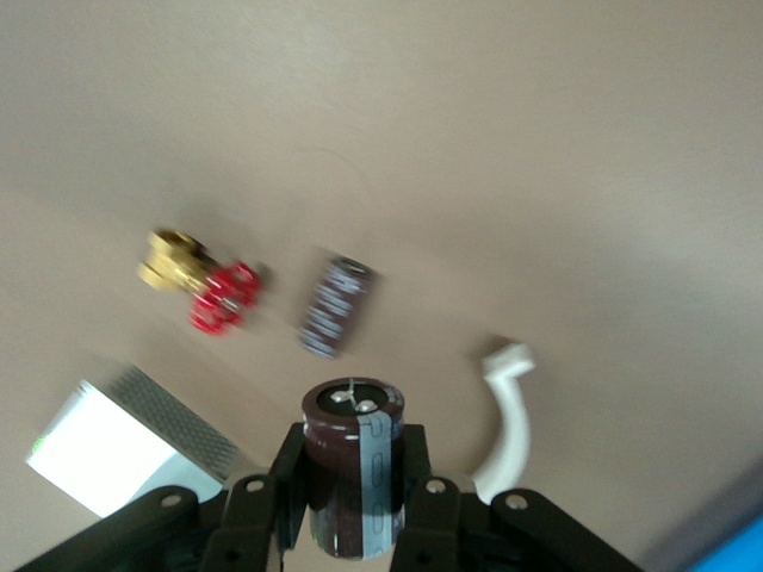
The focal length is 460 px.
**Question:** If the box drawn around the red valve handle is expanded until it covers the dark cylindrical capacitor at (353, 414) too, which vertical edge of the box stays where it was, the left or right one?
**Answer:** Left.

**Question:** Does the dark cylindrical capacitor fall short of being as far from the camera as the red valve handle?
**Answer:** Yes.

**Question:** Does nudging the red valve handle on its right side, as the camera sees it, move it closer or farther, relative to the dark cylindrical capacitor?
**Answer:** Farther.

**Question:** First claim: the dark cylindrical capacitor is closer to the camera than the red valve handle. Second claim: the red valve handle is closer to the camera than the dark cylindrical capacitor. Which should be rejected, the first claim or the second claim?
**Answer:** The second claim.

